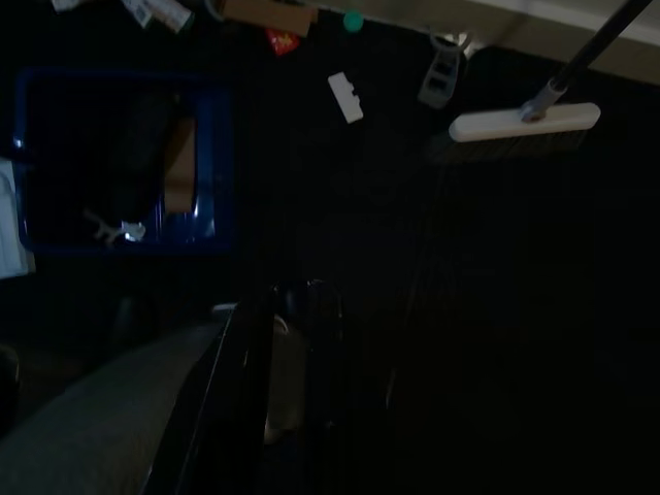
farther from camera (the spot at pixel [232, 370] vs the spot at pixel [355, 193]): the spot at pixel [355, 193]
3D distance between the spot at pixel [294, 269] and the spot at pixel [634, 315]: 0.494 metres
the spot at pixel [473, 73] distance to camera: 0.597 metres
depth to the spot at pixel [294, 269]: 0.588 metres
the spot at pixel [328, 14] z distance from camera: 0.595 metres
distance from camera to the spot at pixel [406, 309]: 0.591 metres
